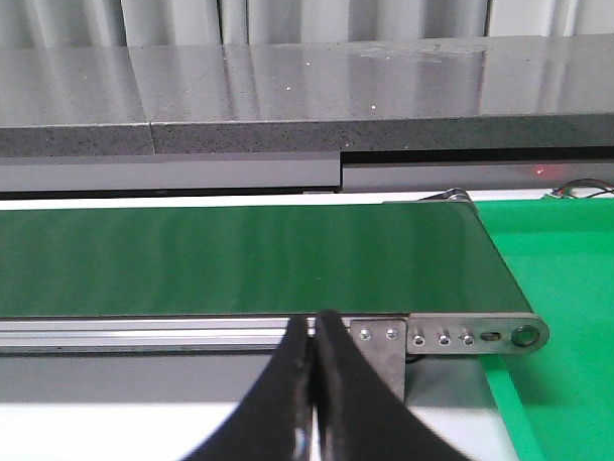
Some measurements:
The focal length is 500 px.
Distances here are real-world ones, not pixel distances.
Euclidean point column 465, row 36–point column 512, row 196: 67.3 cm
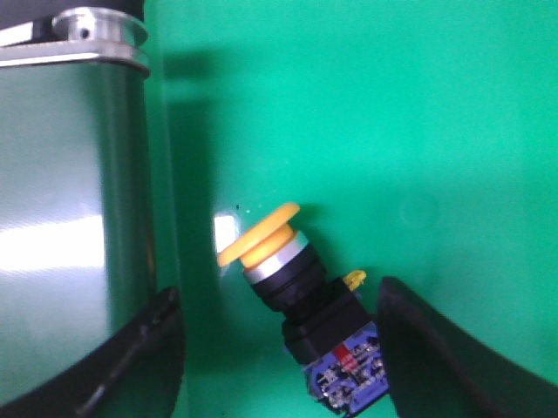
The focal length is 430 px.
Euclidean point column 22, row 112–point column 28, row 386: 7.8 cm
